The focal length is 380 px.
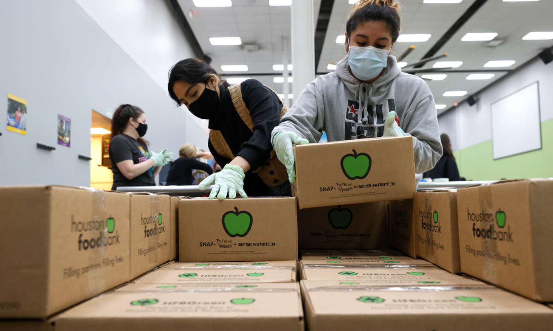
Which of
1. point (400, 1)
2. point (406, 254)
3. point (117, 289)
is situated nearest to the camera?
point (117, 289)

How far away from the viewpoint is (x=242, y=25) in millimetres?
6918

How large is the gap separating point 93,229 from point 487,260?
29.7 inches

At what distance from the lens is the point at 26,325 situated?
22.7 inches

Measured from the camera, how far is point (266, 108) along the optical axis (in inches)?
58.3

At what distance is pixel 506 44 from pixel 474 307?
8829mm

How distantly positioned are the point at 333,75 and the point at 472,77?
393 inches

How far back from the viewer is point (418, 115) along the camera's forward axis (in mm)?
1296

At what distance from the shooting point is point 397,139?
1.03m

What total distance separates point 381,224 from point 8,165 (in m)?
2.25

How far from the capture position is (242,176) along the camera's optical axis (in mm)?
1276

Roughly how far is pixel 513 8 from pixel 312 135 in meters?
6.65

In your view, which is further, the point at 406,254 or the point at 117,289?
the point at 406,254

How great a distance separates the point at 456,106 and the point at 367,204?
13254 mm

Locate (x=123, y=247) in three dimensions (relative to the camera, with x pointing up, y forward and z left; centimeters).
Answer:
(-17, 81, 33)

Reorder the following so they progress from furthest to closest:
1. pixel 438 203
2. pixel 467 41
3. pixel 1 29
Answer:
pixel 467 41
pixel 1 29
pixel 438 203

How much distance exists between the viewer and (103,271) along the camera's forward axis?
73 cm

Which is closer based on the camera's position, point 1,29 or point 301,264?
point 301,264

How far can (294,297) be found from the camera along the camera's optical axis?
652mm

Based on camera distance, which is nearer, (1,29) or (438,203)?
(438,203)

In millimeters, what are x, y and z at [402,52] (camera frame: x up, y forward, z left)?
(2342, 7891, -2618)

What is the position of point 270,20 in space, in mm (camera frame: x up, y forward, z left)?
(2588, 6828, 103)

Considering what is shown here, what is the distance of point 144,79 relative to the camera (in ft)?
16.3
